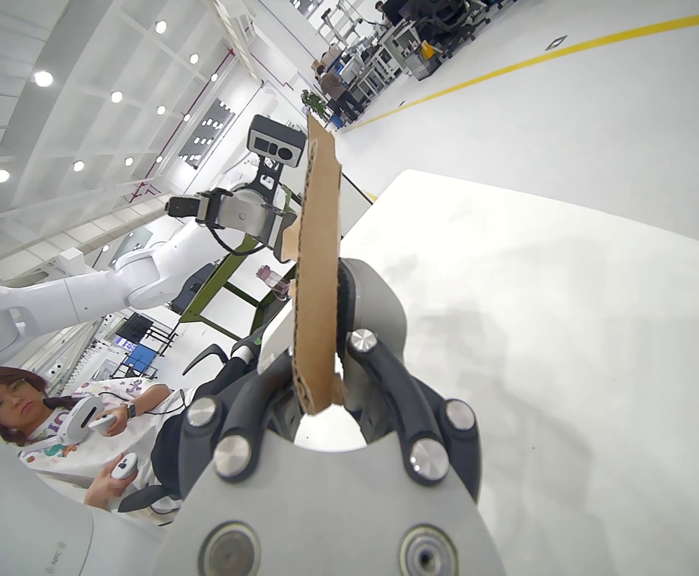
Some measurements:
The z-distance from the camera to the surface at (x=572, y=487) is 15 cm.
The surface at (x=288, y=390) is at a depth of 8 cm.
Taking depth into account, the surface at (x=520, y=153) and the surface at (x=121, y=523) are 188 cm apart.
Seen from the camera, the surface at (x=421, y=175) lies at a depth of 55 cm.
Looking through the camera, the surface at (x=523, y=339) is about 22 cm away.
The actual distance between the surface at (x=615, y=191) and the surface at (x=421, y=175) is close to 82 cm.
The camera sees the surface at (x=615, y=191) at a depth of 82 cm.
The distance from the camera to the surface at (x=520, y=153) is 128 cm.
